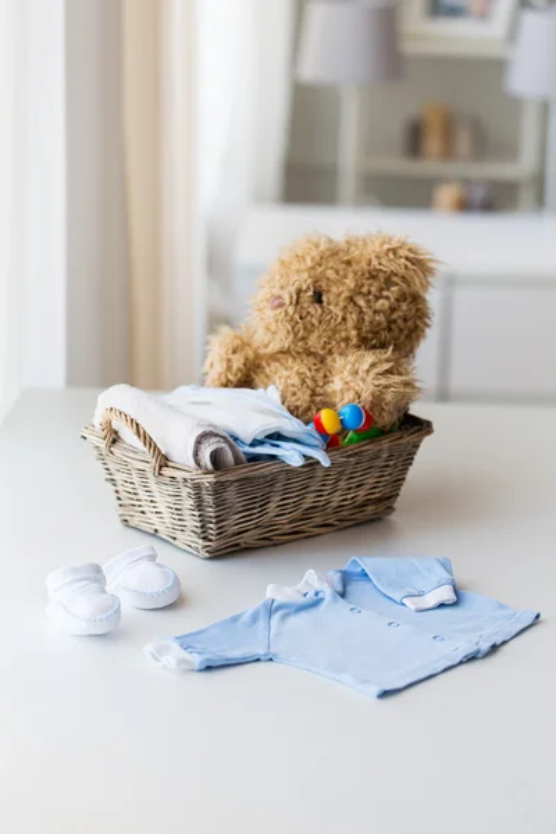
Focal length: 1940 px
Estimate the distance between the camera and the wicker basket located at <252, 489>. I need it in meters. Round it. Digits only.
1.9
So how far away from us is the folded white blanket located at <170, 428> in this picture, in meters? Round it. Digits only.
1.9
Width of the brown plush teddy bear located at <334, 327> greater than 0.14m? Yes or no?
yes
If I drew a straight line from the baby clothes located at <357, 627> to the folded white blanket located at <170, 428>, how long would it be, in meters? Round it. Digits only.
0.3
